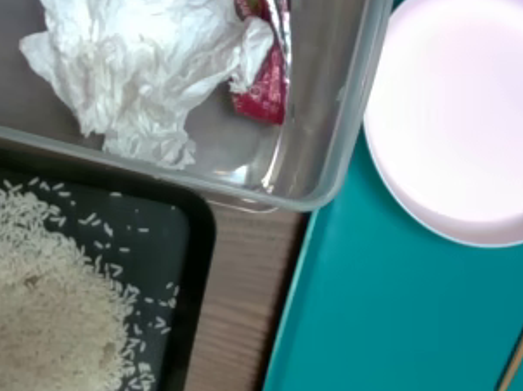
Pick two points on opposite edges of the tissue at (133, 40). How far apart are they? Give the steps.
Actual span ≈ 12.5 cm
Endpoints: (45, 18), (256, 71)
Span in pixels = sqrt((256 - 45)^2 + (71 - 18)^2) = 218 px
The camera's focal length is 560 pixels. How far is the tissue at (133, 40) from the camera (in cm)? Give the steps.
Distance from the camera = focal length * actual span / span in pixels = 560 * 12.5 / 218 = 32.1 cm
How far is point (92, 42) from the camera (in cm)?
32.1
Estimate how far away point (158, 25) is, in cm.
33.0
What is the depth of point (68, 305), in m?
0.35
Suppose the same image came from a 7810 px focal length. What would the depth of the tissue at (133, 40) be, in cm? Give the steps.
Distance from the camera = focal length * actual span / span in pixels = 7810 * 12.5 / 218 = 447.8 cm
